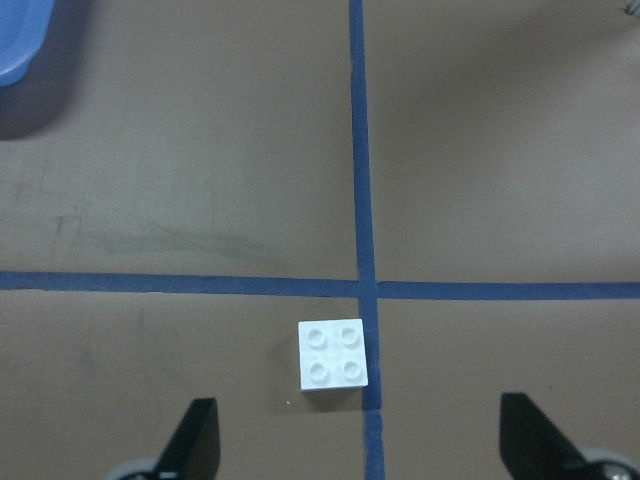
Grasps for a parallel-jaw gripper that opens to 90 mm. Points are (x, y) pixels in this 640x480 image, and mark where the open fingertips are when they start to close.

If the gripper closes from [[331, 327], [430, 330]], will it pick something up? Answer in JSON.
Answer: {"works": false, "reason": "finger_hits_object"}

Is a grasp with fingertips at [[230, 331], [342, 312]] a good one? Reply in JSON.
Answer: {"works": false, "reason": "finger_hits_object"}

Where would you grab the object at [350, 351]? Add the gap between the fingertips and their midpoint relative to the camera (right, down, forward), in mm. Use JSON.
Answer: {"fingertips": [[277, 359], [381, 356]], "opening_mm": 53, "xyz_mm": [4, 60, 237]}

